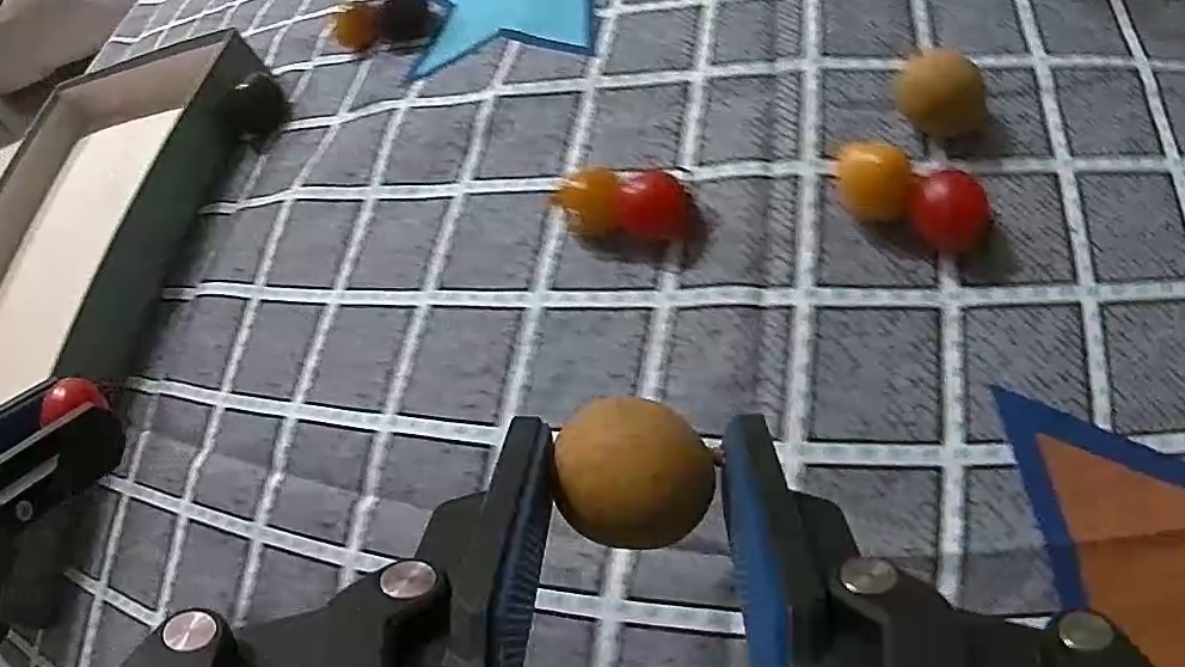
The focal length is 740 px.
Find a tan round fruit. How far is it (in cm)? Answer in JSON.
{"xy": [634, 466], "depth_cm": 10.5}
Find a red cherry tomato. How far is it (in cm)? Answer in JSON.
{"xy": [946, 208], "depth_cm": 17.7}
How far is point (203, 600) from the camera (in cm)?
18.8
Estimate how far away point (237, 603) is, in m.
0.185
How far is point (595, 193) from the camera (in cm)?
21.2
